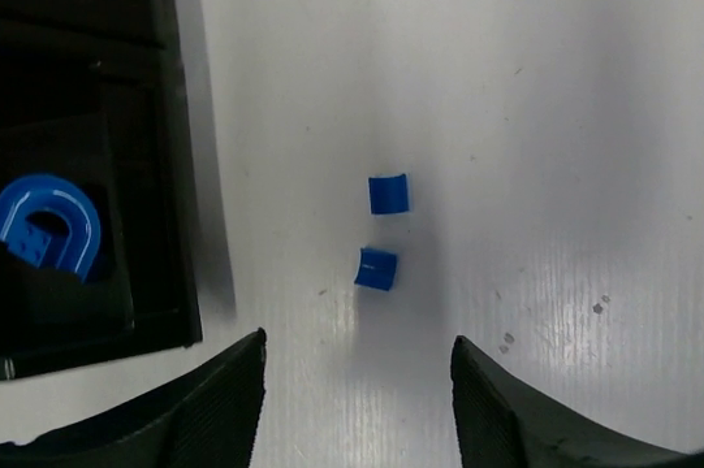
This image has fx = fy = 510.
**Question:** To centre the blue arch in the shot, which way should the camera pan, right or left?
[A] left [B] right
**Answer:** A

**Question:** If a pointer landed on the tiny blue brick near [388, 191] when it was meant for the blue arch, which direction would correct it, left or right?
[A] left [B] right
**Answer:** A

